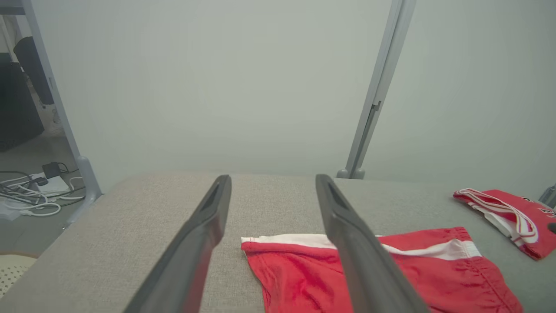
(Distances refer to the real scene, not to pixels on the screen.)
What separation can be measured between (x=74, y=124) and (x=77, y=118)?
28 mm

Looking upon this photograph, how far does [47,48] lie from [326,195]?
0.882 metres

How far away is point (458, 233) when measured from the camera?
0.947ft

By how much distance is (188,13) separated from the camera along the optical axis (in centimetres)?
54.7

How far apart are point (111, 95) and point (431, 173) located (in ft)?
3.921

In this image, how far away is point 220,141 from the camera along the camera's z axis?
734mm

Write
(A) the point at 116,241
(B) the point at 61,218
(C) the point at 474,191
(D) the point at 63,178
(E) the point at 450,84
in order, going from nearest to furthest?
(A) the point at 116,241, (C) the point at 474,191, (E) the point at 450,84, (B) the point at 61,218, (D) the point at 63,178

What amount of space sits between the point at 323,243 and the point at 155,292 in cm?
26.7

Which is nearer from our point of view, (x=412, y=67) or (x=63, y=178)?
(x=412, y=67)

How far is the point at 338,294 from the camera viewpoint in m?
0.226

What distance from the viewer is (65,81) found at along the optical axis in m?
0.606

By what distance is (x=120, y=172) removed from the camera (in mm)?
777

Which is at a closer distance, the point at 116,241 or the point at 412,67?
the point at 116,241

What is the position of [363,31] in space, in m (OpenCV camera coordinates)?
(0.246, -0.386, 0.596)

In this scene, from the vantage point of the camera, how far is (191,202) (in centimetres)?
38.7

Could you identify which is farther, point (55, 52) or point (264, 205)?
point (55, 52)

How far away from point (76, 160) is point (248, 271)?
2.800 ft

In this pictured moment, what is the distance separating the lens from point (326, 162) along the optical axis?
0.805 m

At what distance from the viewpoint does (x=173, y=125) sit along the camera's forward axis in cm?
69.7

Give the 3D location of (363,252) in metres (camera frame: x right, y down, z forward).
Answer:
(0.026, 0.027, 0.065)

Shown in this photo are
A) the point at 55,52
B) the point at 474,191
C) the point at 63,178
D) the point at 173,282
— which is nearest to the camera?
the point at 173,282

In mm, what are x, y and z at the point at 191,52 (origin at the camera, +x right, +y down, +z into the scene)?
(-244, -322, 596)

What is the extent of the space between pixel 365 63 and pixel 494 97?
0.501m
